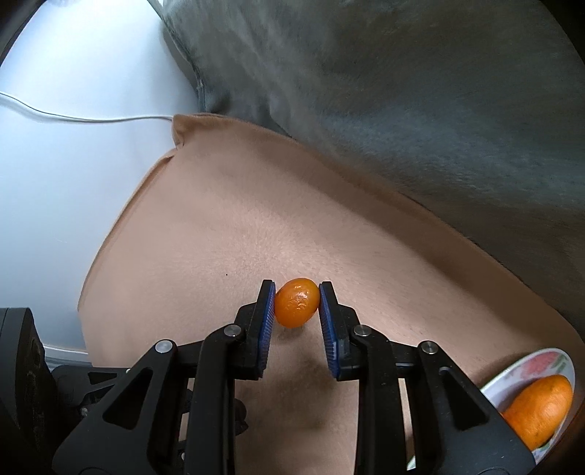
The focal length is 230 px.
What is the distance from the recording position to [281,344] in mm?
157

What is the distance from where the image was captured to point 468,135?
2.74 inches

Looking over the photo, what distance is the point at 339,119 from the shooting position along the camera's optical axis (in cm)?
12.2

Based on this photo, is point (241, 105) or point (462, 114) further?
point (241, 105)

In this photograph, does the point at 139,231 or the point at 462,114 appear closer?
the point at 462,114

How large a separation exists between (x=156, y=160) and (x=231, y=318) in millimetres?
257

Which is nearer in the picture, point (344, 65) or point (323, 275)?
point (344, 65)

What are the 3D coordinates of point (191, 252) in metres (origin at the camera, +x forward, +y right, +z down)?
(0.214, -0.105, 0.021)

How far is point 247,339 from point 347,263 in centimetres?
10.7

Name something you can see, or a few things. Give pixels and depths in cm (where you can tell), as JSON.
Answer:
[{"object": "blanket", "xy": [365, 255], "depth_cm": 16.2}, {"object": "small orange kumquat", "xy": [296, 308], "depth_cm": 12.2}, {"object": "white cable", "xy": [91, 120]}, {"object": "grey cushion", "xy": [402, 91], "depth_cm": 8.1}]

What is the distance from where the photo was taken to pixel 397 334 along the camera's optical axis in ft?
0.439

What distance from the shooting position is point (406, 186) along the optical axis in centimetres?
12.7

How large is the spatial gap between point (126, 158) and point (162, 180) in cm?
6.7

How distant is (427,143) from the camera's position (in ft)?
0.293

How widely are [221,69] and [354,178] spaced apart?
0.612ft

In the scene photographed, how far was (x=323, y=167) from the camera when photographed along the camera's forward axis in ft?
0.654

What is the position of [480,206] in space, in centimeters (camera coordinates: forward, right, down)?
(8.6, 9.5, -1.2)

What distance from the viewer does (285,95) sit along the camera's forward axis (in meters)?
0.156
